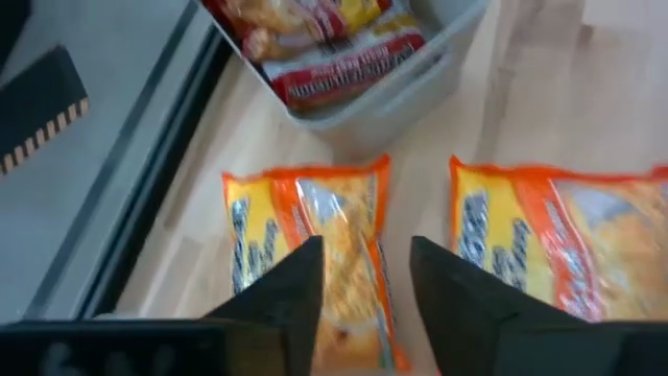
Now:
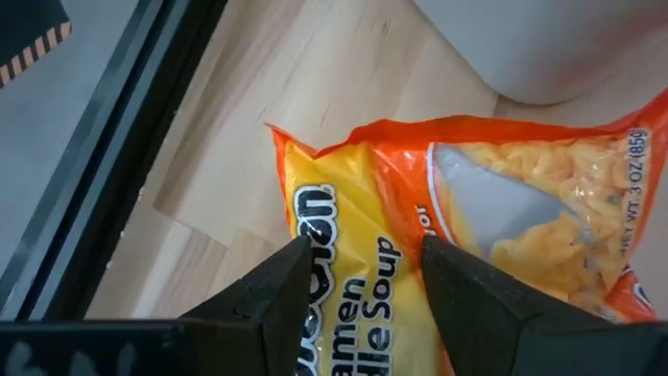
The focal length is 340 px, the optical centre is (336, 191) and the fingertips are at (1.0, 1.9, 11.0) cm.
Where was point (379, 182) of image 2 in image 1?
[273, 196]
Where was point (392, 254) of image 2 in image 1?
[274, 228]
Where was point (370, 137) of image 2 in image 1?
[271, 175]
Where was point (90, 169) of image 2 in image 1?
[132, 206]
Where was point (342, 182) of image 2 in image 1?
[252, 198]
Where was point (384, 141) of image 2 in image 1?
[277, 177]
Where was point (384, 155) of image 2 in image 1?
[277, 182]
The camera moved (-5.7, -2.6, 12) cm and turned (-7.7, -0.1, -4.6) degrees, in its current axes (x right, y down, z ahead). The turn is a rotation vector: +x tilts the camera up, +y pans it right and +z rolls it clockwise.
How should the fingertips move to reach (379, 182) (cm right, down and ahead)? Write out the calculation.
Match in image 1: (273, 196)
Lens distortion: small
Corrected for the turn = (273, 196) rotated by (7.7, 0.1, 4.6) degrees = (275, 145)
Parallax in x = 275 - 379 = -104 px
Pixels from centre = 275 - 336 = -61 px
Depth = (focal length * move right - pixels from centre * move ahead) / parallax = (340 * (-5.7) - (-61) * 12) / (-104) = (-1938 - (-732)) / (-104) = -1206 / (-104) = 11.6 cm
Right of the camera = (x - centre x) * depth / focal length = (379 - 336) * 11.6 / 340 = 1.5 cm
Down from the camera = (y - centre y) * depth / focal length = (182 - 191) * 11.6 / 340 = -0.3 cm
From the fingertips = (right, down, depth) - fingertips = (1.5, -0.3, 11.6) - (1.0, 1.9, 11.0) = (0.5, -2.2, 0.6) cm
Would closing now pinch that exact spot? no
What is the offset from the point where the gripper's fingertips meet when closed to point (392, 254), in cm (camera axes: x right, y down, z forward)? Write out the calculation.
Match in image 1: (274, 228)
Lens distortion: small
Corrected for the turn = (274, 228) rotated by (7.7, 0.1, 4.6) degrees = (274, 177)
Parallax in x = 274 - 392 = -118 px
Pixels from centre = 274 - 336 = -62 px
Depth = (focal length * move right - pixels from centre * move ahead) / parallax = (340 * (-5.7) - (-62) * 12) / (-118) = (-1938 - (-744)) / (-118) = -1194 / (-118) = 10.1 cm
Right of the camera = (x - centre x) * depth / focal length = (392 - 336) * 10.1 / 340 = 1.7 cm
Down from the camera = (y - centre y) * depth / focal length = (254 - 191) * 10.1 / 340 = 1.9 cm
From the fingertips = (right, down, depth) - fingertips = (1.7, 1.9, 10.1) - (1.0, 1.9, 11.0) = (0.7, 0.0, -0.9) cm
Would closing now pinch that exact spot? yes
